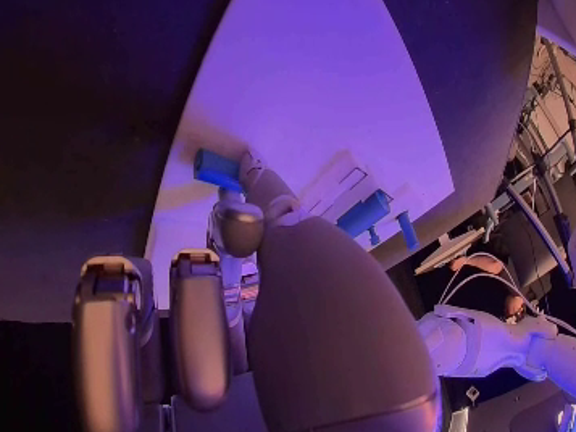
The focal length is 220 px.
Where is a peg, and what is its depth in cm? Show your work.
Location: (217, 166)
Opposite edges: (215, 185), (225, 157)
Size in the image = sqrt((225 - 215)^2 + (185 - 157)^2) = 30 px
Physical size: about 1.5 cm
Depth = focal length * physical size / size in the image = 220 * 1.5 / 30 = 11.0 cm
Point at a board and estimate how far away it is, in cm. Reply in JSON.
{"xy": [305, 66], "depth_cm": 9.0}
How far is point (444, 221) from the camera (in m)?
0.472
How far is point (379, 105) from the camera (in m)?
0.121
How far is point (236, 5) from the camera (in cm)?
6.1
